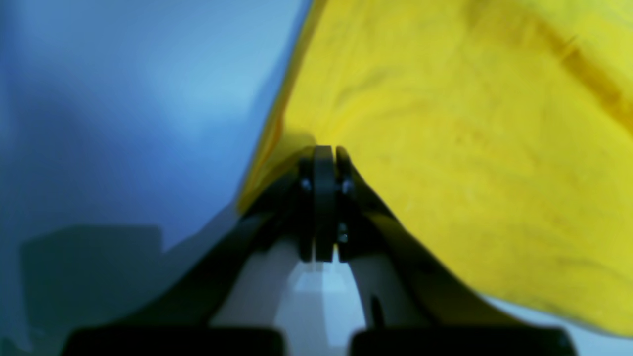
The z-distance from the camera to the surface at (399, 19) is 15 cm.
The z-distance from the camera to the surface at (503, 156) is 15 cm.
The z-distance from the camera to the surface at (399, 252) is 7 cm.
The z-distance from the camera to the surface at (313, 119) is 13 cm.
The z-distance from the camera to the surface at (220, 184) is 12 cm.
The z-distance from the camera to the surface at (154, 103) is 12 cm.
